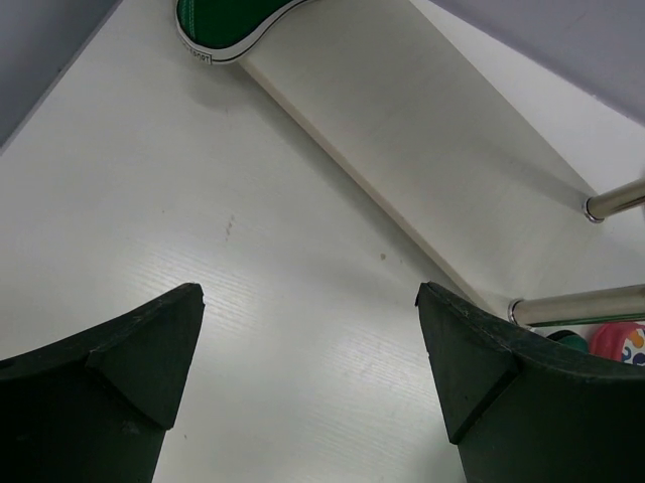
Point (225, 300) has a depth from the camera of 36.7 cm.
Taking point (135, 412) as the reference, point (160, 217) is farther away by 27.3 cm.
The depth of point (65, 391) is 7.2 cm.
Seen from the camera, point (302, 467) lies further off than point (584, 307) by about 5.1 cm.
The image puts point (265, 245) at a depth of 38.9 cm.
